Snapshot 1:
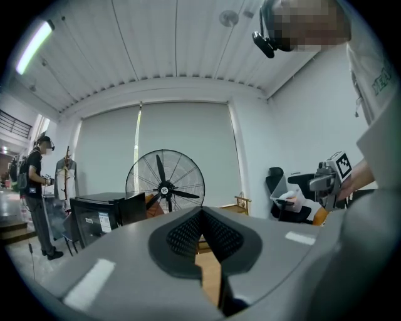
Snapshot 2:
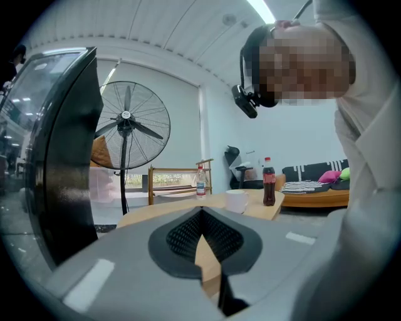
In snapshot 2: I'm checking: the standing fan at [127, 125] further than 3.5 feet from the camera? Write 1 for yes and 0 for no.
0
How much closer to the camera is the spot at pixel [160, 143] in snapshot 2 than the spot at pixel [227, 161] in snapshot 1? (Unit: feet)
2.7 feet
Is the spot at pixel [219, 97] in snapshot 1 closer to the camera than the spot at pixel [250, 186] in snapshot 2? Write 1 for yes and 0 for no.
0
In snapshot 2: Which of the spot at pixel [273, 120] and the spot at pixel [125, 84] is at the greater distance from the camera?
The spot at pixel [273, 120]
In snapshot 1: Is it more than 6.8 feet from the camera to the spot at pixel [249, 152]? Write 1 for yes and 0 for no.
0
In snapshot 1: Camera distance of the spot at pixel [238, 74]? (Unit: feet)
4.6 feet
